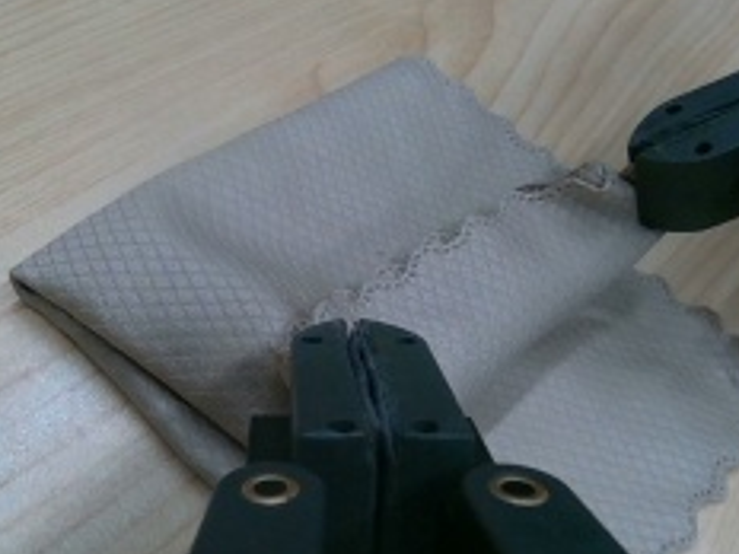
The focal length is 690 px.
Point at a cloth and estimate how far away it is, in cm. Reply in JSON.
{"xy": [380, 208], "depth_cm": 16.7}
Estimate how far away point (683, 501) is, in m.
0.14
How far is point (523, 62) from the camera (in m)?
0.22
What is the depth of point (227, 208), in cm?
15.2
